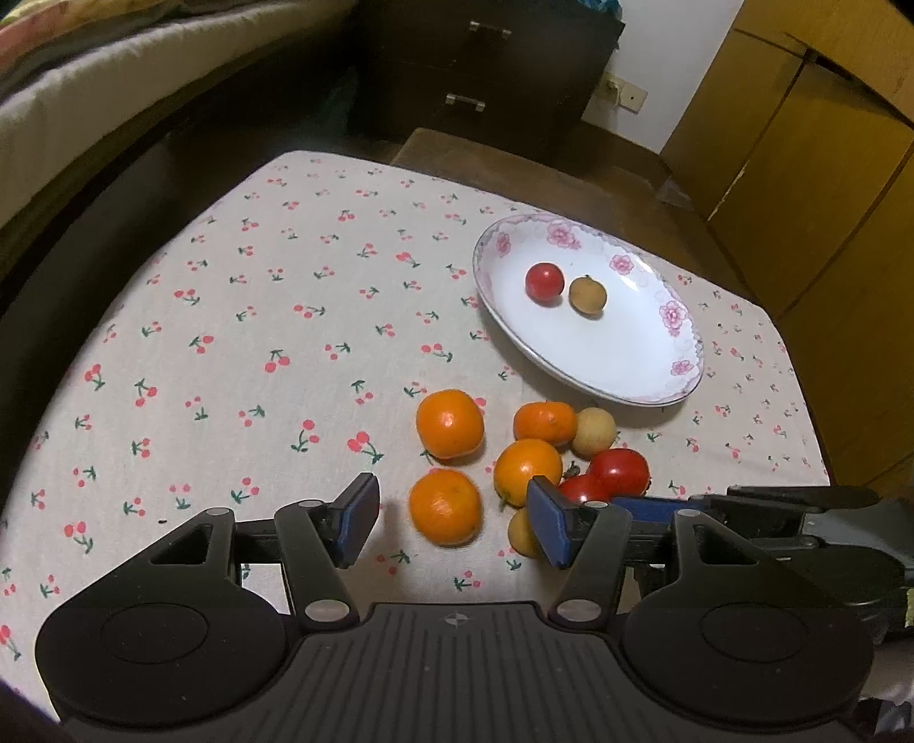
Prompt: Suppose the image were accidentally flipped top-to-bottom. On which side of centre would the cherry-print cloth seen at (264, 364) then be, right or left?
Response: left

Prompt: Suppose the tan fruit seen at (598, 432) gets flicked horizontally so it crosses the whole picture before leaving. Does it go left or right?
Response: left

